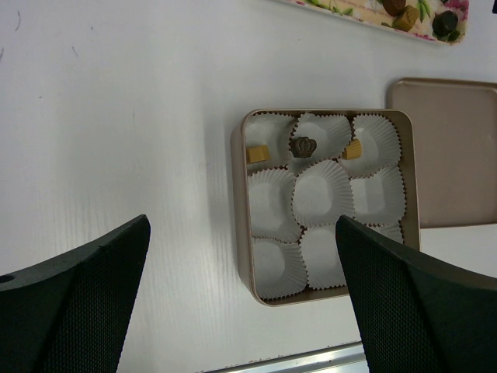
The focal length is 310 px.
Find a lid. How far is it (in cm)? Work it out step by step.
Position in the image: (453, 113)
Edge pixels: (441, 79), (441, 226)
Size in pixels = 226 - 79 = 147 px
True size ≈ 18.8 cm
Distance from the camera = focal length × true size / size in pixels = 310 × 18.8 / 147 = 39.6 cm
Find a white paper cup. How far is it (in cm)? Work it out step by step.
Position in the image: (323, 198)
Edge pixels: (316, 165), (325, 224)
Size in pixels = √((325 - 316)² + (224 - 165)²) = 60 px
True size ≈ 6.4 cm
Distance from the camera = focal length × true size / size in pixels = 310 × 6.4 / 60 = 33.1 cm
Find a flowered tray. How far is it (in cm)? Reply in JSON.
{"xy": [368, 12], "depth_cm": 36.4}
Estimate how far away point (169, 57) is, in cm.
31.3
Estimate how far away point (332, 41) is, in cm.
35.6
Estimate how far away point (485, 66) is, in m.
0.41
